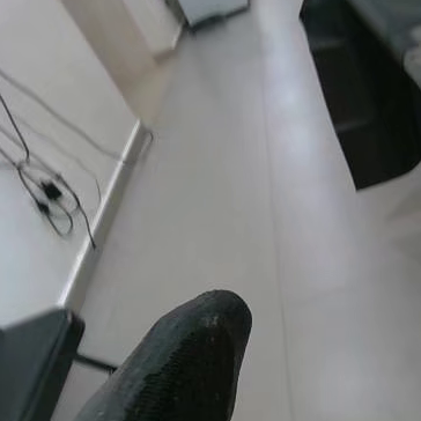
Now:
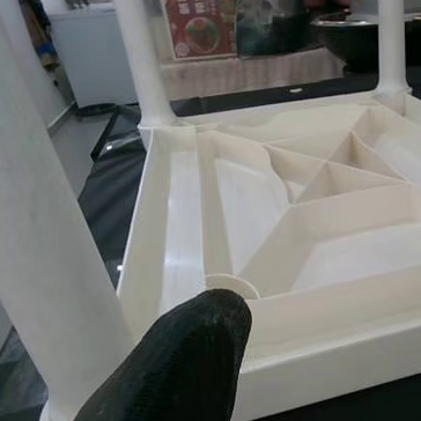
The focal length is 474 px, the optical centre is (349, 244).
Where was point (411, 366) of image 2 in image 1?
out of view
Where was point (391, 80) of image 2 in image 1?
out of view
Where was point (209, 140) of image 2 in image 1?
out of view
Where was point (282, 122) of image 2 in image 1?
out of view
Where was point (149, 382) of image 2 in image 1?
on the gripper
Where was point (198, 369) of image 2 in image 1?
on the gripper
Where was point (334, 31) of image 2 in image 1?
out of view
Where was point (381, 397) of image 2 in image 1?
out of view
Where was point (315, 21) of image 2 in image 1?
out of view
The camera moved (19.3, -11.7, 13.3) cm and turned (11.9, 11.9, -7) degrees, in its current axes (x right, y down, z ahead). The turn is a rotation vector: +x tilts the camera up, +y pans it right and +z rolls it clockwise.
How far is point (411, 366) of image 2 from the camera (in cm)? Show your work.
In image 1: out of view, so can't triangulate
Depth by eye ≈ 23.0 cm
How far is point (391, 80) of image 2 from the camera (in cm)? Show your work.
In image 1: out of view, so can't triangulate
Depth by eye ≈ 66.1 cm
